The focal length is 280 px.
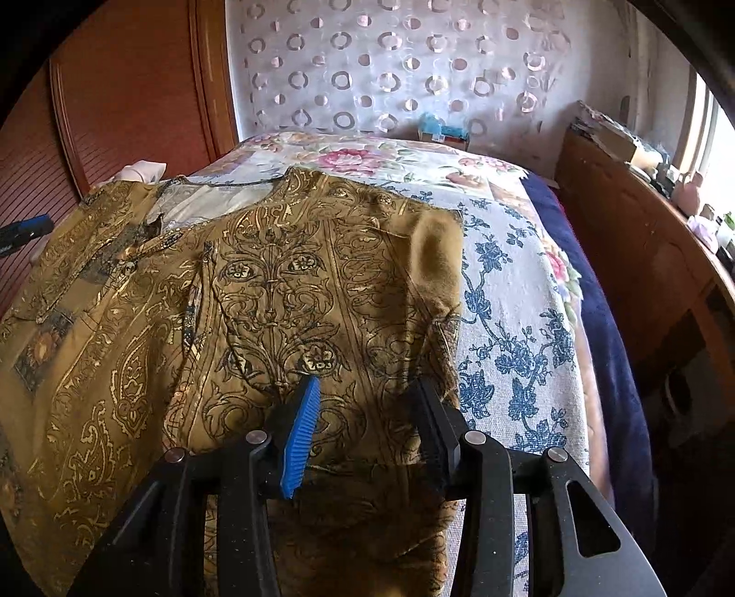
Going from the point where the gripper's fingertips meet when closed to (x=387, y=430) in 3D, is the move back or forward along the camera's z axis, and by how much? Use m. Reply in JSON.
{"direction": "back", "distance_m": 0.029}

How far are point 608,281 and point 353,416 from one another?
57.22 inches

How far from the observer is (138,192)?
0.810ft

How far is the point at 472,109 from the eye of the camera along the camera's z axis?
139.0cm

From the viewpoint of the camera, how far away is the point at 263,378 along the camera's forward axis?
112 mm

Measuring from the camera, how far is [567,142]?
128.8 cm

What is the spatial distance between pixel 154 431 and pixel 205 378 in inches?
1.45

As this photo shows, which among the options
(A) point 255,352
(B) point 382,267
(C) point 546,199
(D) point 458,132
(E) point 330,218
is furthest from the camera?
(D) point 458,132

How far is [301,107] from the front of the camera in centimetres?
156.6

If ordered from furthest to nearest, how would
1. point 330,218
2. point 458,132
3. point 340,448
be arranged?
1. point 458,132
2. point 330,218
3. point 340,448

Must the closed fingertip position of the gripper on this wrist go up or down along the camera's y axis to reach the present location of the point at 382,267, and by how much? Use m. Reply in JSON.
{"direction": "up", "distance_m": 0.061}

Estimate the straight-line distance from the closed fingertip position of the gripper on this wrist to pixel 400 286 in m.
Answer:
0.053

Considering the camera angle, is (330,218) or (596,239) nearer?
(330,218)

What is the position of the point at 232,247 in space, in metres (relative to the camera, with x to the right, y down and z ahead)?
(-0.082, -0.041, 0.158)

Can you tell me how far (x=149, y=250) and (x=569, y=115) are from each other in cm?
221.2

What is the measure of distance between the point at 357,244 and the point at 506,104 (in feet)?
6.344

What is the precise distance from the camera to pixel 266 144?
1041 mm

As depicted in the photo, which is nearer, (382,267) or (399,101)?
(382,267)

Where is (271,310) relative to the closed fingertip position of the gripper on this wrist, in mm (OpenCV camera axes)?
(-47, -38, 3)

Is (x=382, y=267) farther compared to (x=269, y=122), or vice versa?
(x=269, y=122)

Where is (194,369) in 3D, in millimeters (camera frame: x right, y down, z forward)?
(-76, 25, 109)

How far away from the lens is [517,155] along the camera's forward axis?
152.4 centimetres

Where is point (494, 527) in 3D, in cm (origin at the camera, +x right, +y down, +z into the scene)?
(2.7, 4.4, 4.3)

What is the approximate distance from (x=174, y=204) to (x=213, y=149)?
44.88 inches

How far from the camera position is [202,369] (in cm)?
11.0

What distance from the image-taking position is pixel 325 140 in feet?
3.693

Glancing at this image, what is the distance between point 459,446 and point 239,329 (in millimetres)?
105
